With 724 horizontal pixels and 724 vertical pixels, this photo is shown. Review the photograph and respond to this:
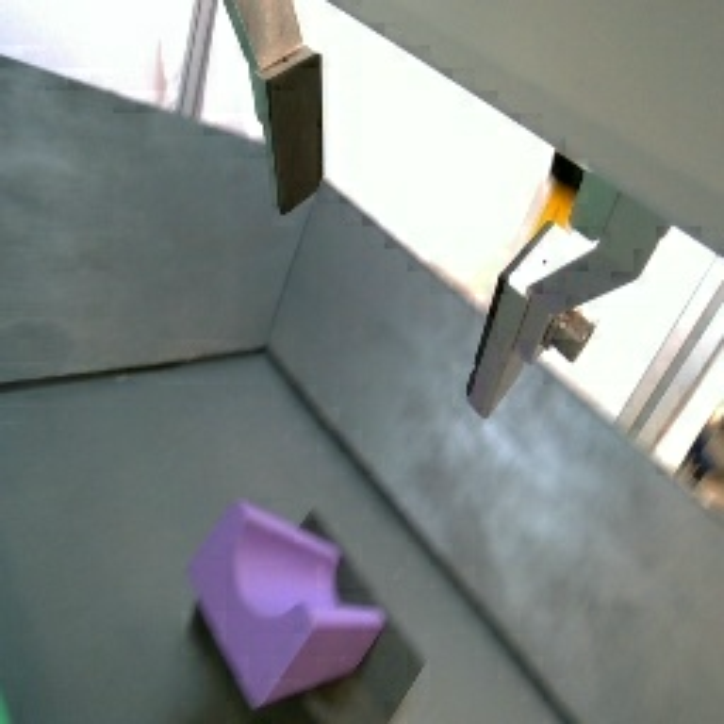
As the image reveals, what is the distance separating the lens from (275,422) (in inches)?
18.82

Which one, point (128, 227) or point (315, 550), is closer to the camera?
point (315, 550)

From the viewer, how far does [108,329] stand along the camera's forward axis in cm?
41.1

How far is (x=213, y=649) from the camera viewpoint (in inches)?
11.11

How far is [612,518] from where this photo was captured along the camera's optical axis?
42.0cm

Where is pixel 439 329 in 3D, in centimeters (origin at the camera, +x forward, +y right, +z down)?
(52.7, 10.2, -3.2)

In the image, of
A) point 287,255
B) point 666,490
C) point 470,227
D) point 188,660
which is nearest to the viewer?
point 188,660

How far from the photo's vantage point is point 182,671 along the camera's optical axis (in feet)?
0.890

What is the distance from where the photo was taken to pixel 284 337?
556 mm

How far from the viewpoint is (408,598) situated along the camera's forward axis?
391mm

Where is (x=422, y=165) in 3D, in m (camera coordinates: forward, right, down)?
(0.669, 0.105, -0.227)

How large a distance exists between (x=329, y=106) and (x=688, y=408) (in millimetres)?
617

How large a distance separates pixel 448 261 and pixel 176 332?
15.11 inches

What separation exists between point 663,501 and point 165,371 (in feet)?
1.642

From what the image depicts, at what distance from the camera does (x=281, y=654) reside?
0.182 meters

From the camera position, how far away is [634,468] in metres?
0.435

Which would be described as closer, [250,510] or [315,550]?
[250,510]

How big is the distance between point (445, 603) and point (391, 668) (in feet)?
0.375

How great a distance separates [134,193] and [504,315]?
1.433 feet

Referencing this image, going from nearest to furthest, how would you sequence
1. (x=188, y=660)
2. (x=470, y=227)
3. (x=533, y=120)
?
(x=533, y=120) → (x=188, y=660) → (x=470, y=227)

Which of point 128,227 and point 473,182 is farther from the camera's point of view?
point 473,182

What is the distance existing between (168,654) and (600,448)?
1.352 feet

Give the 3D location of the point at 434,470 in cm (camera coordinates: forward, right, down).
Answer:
(46.3, 8.4, 8.3)
